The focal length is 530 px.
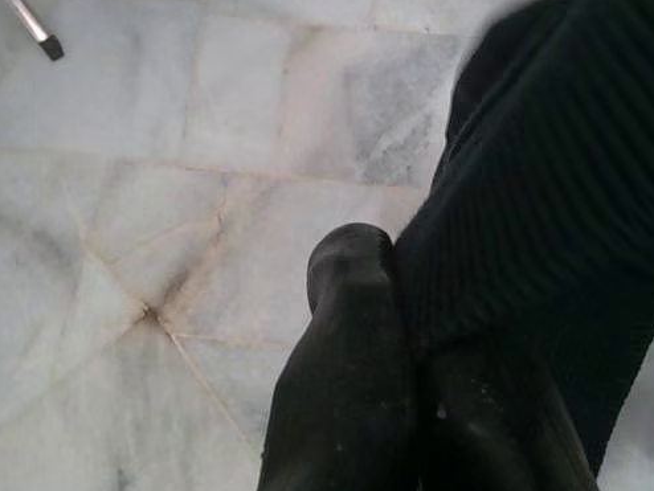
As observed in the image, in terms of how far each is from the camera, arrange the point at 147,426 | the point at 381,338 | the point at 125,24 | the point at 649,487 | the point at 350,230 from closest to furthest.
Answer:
the point at 381,338
the point at 350,230
the point at 649,487
the point at 147,426
the point at 125,24

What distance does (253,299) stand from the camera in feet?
2.285

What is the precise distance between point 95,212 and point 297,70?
1.136ft

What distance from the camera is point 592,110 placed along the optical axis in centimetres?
7.5

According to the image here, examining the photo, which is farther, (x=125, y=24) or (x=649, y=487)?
(x=125, y=24)

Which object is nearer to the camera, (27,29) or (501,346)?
(501,346)

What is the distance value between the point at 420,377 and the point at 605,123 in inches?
1.82

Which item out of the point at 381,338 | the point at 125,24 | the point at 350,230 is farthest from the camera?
the point at 125,24

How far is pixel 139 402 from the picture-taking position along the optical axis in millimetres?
699

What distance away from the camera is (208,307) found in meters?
0.706

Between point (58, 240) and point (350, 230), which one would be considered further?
point (58, 240)

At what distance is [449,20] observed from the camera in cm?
73.1

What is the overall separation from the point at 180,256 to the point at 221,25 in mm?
355

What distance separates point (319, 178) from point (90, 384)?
40.6 cm

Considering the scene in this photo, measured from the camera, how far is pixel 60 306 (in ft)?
2.427

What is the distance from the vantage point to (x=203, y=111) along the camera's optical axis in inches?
30.05

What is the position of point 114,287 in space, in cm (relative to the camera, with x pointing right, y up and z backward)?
(-28.7, -5.7, -73.2)

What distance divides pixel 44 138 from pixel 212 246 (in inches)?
12.81

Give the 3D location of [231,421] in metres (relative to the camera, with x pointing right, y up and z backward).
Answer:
(-0.119, -0.219, -0.672)

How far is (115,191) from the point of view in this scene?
2.487 ft

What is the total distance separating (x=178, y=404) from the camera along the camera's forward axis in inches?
27.17

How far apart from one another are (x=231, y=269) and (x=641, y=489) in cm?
53.9

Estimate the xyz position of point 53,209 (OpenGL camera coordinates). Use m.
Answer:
(-0.388, 0.051, -0.770)
